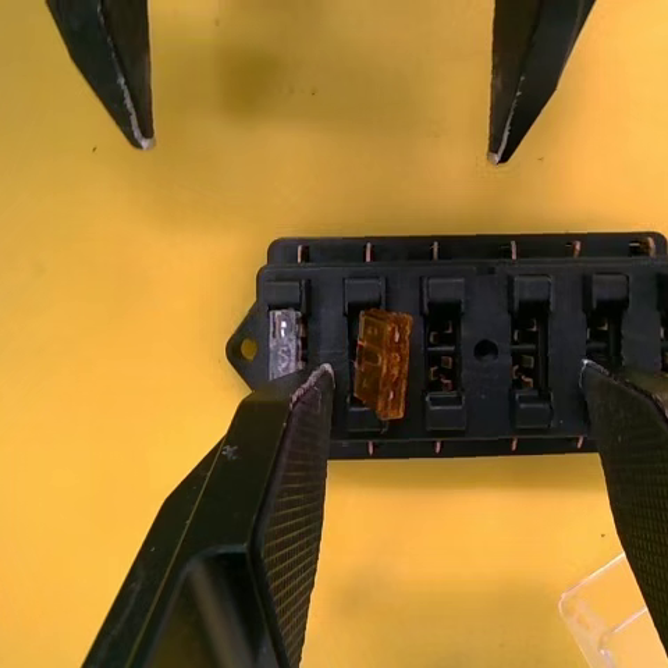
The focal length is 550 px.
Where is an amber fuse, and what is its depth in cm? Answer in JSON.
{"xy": [383, 363], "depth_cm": 9.9}
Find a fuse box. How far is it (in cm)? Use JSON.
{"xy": [482, 345], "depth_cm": 10.4}
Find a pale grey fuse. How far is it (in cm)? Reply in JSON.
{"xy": [285, 345], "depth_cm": 10.3}
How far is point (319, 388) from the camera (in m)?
0.10
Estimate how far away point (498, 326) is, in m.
0.10
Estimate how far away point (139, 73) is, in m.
0.10
